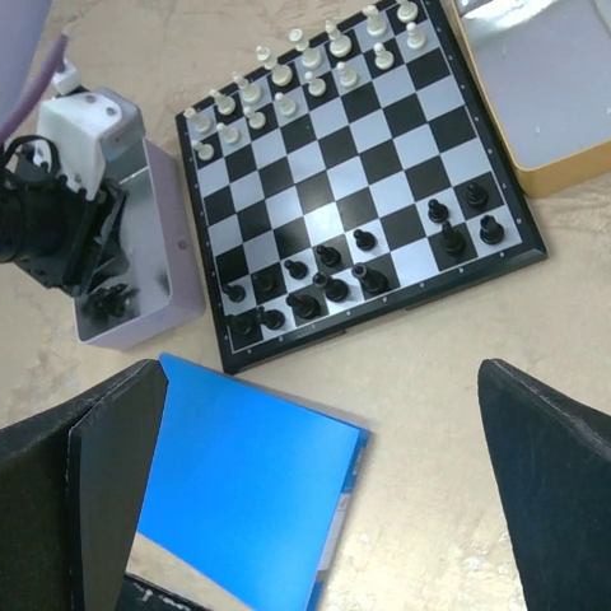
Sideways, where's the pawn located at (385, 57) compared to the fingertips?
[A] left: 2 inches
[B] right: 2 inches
[B] right: 2 inches
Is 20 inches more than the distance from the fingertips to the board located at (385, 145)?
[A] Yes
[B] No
[A] Yes
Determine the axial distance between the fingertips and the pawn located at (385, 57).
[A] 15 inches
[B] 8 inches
[A] 15 inches
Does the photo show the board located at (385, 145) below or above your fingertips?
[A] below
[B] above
[B] above
